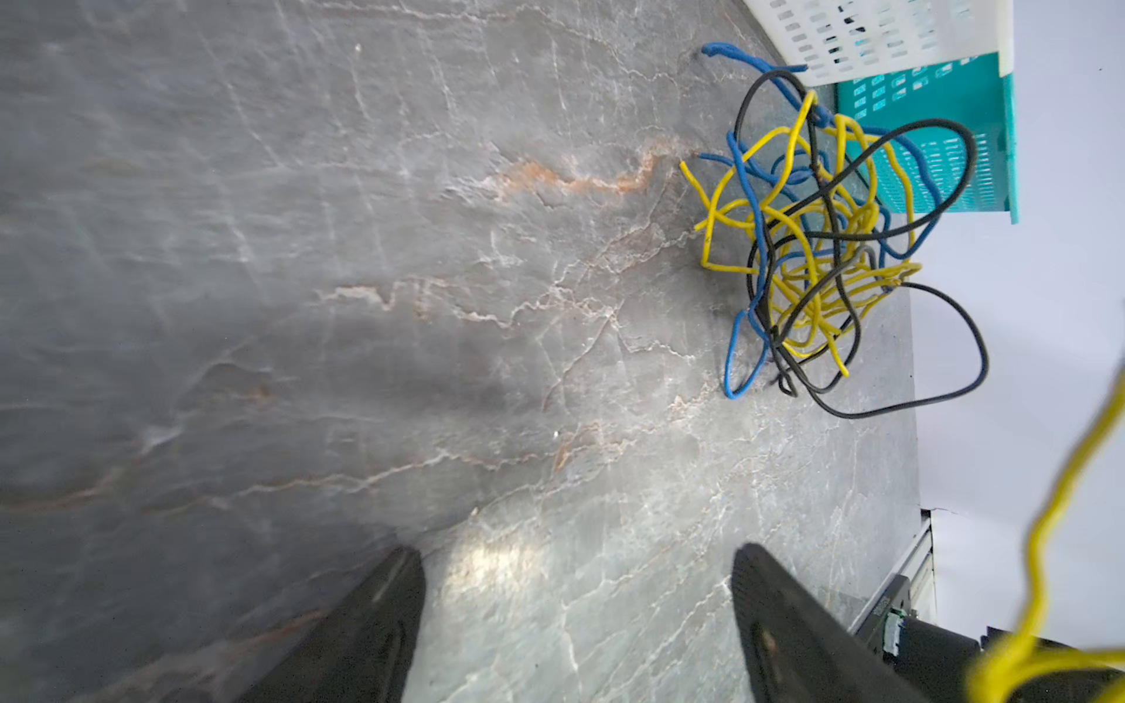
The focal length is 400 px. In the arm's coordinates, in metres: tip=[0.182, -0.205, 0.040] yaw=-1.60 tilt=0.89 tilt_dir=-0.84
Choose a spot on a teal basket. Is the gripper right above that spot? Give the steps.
Teal basket: pixel (962, 91)
Where the gripper would land: (498, 540)
Offset right in the image ≈ 0.311 m
Offset up in the image ≈ 0.235 m
Image right, in the arm's axes = (cos(yaw), sin(yaw)) = (cos(-1.60), sin(-1.60)) = (-0.029, -1.000)
Image up, in the arm's axes = (-sin(yaw), cos(yaw)) = (1.000, -0.029)
Move = offset right × image right + offset up × image up = 0.311 × (-0.029, -1.000) + 0.235 × (1.000, -0.029) = (0.226, -0.318) m
Goal = tip + move = (0.182, -0.205) + (0.226, -0.318) = (0.408, -0.523) m
Distance to move = √(0.226² + (-0.318)²) = 0.390 m
Lined up (within 0.02 m)? 0.390 ≥ 0.02, so no
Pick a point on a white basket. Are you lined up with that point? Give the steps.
White basket: pixel (857, 40)
Where the gripper would land: (498, 540)
Offset right in the image ≈ 0.202 m
Offset up in the image ≈ 0.232 m
Image right, in the arm's axes = (cos(yaw), sin(yaw)) = (cos(-1.60), sin(-1.60)) = (-0.029, -1.000)
Image up, in the arm's axes = (-sin(yaw), cos(yaw)) = (1.000, -0.029)
Move = offset right × image right + offset up × image up = 0.202 × (-0.029, -1.000) + 0.232 × (1.000, -0.029) = (0.226, -0.209) m
Goal = tip + move = (0.182, -0.205) + (0.226, -0.209) = (0.408, -0.414) m
Distance to move = √(0.226² + (-0.209)²) = 0.308 m
Lined up (within 0.02 m)? 0.308 ≥ 0.02, so no
